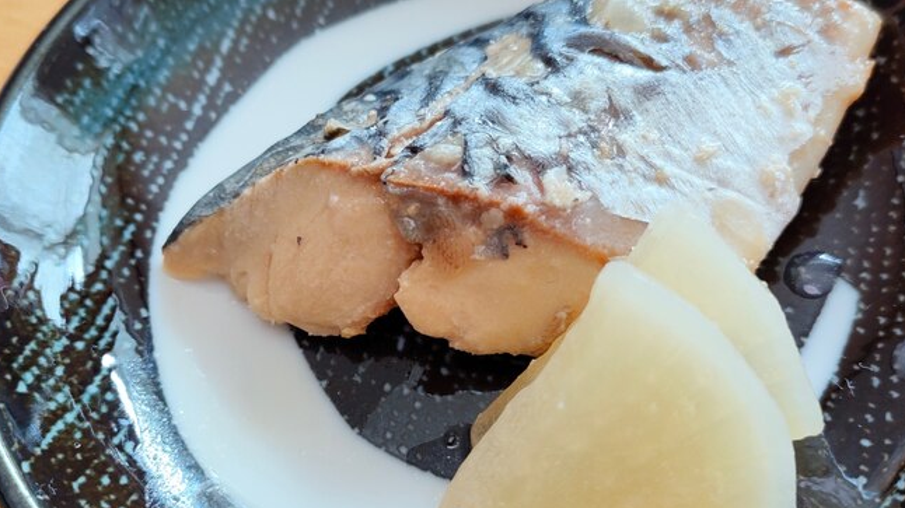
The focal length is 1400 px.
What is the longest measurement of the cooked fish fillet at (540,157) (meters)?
It's 0.11 m long.
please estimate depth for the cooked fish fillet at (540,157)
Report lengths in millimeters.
Depth: 202 mm.
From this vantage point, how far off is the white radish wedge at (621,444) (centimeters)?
18 cm from the camera.
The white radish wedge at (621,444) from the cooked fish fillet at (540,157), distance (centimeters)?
It comes to 4 cm.
